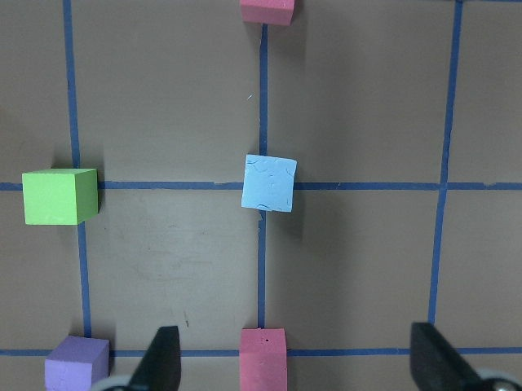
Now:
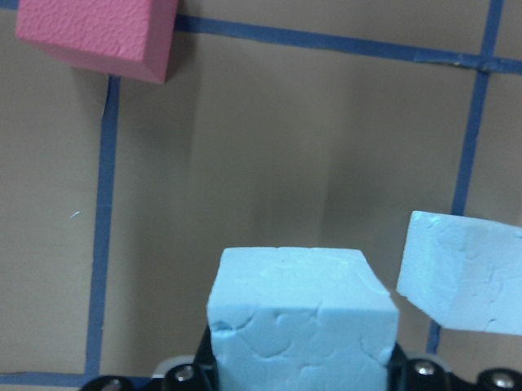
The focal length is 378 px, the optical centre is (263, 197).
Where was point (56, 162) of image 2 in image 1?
[238, 71]
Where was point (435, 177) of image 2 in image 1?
[438, 63]
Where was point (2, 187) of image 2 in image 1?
[212, 87]
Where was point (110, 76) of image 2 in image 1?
[263, 24]
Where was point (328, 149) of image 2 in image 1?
[377, 52]
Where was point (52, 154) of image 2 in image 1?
[236, 67]
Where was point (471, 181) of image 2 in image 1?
[459, 63]
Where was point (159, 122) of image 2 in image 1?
[288, 46]
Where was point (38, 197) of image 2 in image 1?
[230, 91]
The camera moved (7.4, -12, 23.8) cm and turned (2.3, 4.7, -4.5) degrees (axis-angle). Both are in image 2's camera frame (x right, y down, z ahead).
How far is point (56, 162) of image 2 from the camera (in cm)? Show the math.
In image 1: (238, 71)
Lens distortion: small
With the camera's turn undone = (238, 71) rotated by (-2.3, -4.7, 4.5) degrees = (217, 84)
Disparity in x = 217 - 56 = 161 px
Pixels from centre = 217 - 263 = -46 px
Depth = (focal length * move right - pixels from centre * move ahead) / disparity = (378 * 7.4 - (-46) * 23.8) / 161 = (2797.2 - (-1094.8)) / 161 = 3892 / 161 = 24.2 cm
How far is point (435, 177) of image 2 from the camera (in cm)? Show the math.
In image 1: (438, 63)
Lens distortion: small
With the camera's turn undone = (438, 63) rotated by (-2.3, -4.7, 4.5) degrees = (409, 96)
Disparity in y = 96 - 177 = -81 px
Pixels from centre = 96 - 197 = -101 px
Depth = (focal length * move down - pixels from centre * move ahead) / disparity = (378 * (-12) - (-101) * 23.8) / (-81) = (-4536 - (-2403.8)) / (-81) = -2132.2 / (-81) = 26.3 cm
